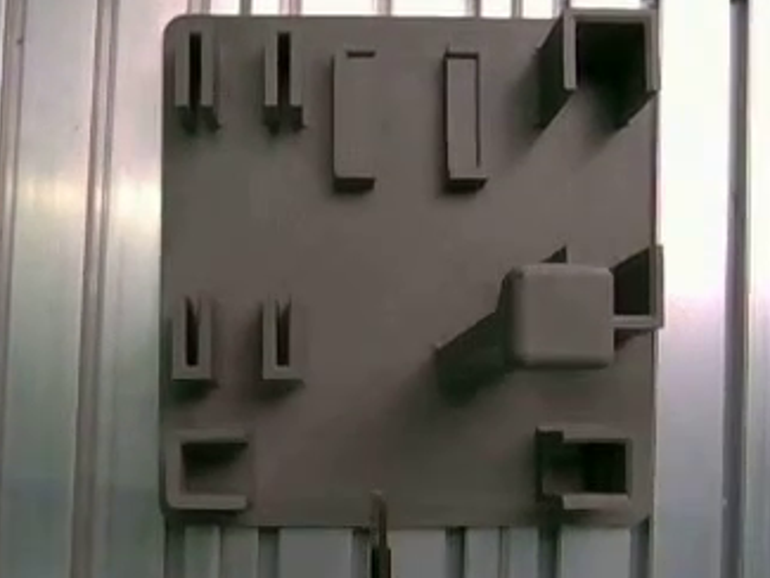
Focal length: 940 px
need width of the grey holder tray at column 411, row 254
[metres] 0.199 m
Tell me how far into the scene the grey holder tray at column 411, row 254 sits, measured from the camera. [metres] 0.395 m
